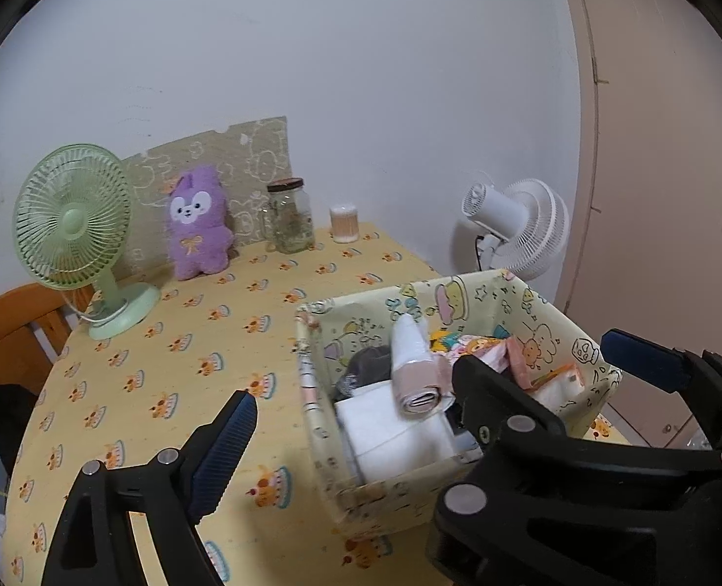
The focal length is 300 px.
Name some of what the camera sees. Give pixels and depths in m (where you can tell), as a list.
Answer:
- clear glass jar (290,215)
- green desk fan (74,215)
- white soft pack (393,431): 0.177 m
- pale yellow cartoon-printed fabric basket (310,362): 0.177 m
- purple plush rabbit toy (200,235): 0.515 m

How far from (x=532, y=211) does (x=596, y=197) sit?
0.515m

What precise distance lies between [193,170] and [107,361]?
1.364 feet

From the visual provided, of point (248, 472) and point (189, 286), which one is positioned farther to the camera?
point (189, 286)

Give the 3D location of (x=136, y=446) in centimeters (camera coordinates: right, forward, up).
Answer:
(-23.3, 21.7, -15.3)

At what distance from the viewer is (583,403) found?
0.128m

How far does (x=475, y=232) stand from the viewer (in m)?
0.898

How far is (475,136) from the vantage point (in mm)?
741

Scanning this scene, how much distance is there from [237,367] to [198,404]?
66 millimetres

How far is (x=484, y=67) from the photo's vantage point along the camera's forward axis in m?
0.638

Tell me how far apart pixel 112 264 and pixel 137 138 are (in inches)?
12.30

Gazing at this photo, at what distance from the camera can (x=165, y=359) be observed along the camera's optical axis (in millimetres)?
337

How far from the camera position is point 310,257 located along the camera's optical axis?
0.572 metres

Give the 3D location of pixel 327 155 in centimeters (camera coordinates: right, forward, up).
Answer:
(-7.6, 64.4, 31.9)

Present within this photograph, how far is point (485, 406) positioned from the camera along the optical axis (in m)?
0.081

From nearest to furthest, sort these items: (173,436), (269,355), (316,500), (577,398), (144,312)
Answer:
(577,398) → (316,500) → (173,436) → (269,355) → (144,312)

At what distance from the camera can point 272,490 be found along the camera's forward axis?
0.633ft

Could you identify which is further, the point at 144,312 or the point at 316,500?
the point at 144,312
